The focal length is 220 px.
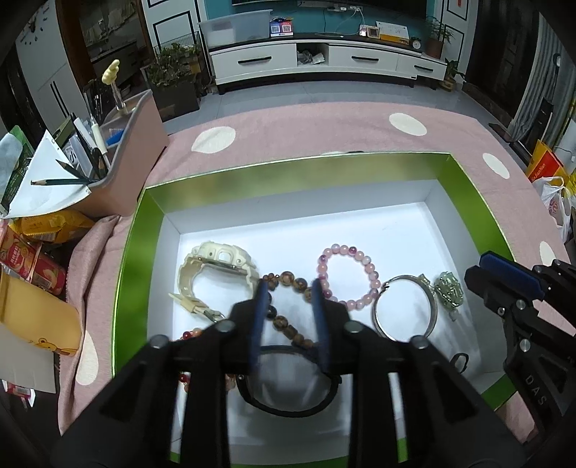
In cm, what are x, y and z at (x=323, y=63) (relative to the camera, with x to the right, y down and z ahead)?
(27.4, -126.7, 134.1)

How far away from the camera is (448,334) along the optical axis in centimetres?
14.0

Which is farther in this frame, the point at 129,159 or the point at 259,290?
the point at 129,159

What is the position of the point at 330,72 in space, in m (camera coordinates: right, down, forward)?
(0.329, -1.218, 1.396)

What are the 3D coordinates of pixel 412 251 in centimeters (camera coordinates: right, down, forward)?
(11.9, 2.2, 18.8)

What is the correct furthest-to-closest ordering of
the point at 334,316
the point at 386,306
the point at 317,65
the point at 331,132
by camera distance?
1. the point at 317,65
2. the point at 331,132
3. the point at 386,306
4. the point at 334,316

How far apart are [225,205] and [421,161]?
0.585 feet

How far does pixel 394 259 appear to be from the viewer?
18.5 centimetres

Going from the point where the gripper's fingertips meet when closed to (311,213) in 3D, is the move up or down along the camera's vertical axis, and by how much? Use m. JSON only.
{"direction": "up", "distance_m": 0.049}

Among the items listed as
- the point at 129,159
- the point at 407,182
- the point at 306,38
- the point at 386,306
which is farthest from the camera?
the point at 306,38

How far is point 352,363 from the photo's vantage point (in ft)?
0.213

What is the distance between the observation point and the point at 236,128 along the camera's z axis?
316 mm

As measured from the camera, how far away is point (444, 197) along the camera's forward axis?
7.15 inches

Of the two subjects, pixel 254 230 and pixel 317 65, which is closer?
pixel 254 230

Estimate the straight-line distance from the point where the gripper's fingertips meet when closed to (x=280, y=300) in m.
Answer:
0.049

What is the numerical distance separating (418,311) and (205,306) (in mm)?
180

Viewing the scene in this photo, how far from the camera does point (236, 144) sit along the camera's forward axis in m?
0.293

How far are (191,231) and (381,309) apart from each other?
190 mm

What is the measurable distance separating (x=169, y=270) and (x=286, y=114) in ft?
0.950

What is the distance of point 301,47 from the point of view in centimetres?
124.9

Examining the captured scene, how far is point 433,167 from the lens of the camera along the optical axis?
17.3 cm

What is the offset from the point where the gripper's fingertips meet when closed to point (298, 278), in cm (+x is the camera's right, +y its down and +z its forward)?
(0.9, 0.6, 4.5)

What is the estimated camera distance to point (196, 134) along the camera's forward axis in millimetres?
319

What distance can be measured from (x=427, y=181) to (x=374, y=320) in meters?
0.145

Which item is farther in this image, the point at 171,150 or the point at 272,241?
the point at 171,150

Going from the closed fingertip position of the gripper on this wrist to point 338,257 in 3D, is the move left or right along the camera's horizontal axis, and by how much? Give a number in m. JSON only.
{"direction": "right", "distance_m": 0.045}
